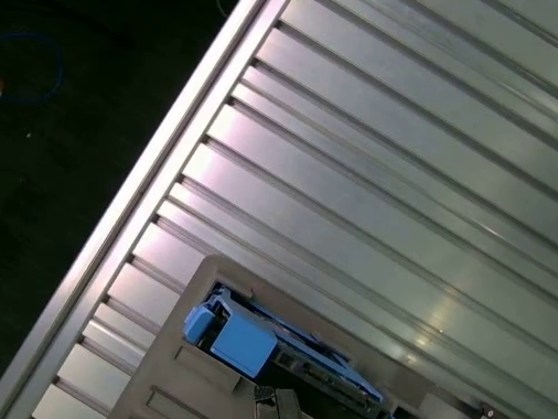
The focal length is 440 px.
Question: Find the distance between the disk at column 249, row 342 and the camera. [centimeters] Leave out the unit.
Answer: 20.7

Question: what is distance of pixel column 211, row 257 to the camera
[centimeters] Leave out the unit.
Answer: 35.8

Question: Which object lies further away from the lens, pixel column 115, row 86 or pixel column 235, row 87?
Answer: pixel column 115, row 86

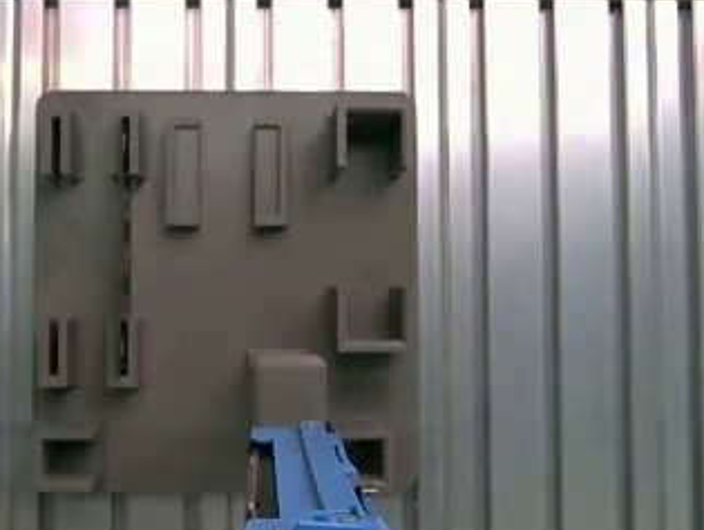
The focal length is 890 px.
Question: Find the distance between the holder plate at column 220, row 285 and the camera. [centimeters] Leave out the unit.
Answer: 47.1

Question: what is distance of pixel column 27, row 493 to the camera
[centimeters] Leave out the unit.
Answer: 46.7

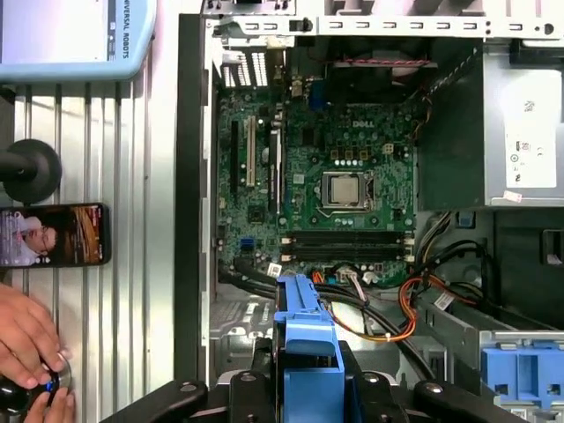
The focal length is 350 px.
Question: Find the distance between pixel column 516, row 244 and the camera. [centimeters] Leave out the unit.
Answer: 39.8

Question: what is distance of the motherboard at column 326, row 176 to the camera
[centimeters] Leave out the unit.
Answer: 42.8

